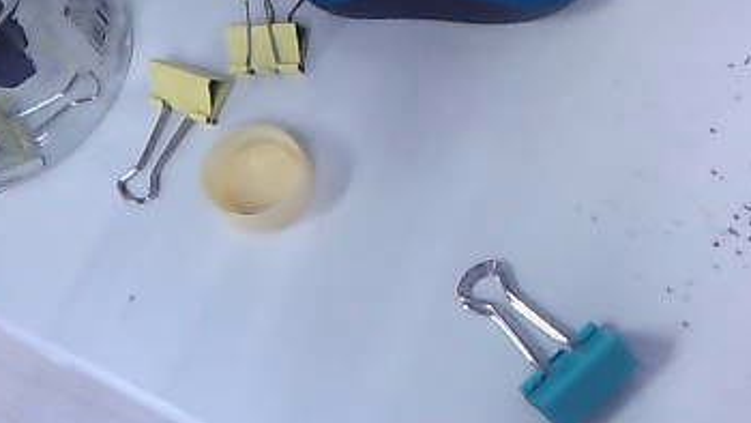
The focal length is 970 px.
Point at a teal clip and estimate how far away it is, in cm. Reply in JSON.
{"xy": [569, 381], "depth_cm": 23.7}
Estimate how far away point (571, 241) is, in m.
0.267
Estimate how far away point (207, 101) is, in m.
0.315
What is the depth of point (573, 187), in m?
0.274
